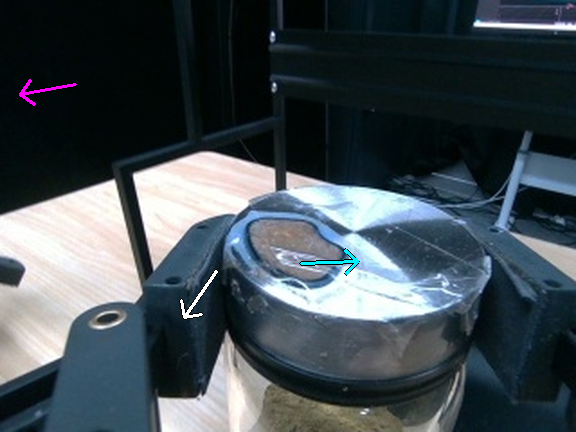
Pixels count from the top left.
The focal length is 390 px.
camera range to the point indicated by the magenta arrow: 995 mm.
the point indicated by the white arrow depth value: 71 mm.
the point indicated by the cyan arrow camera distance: 80 mm.
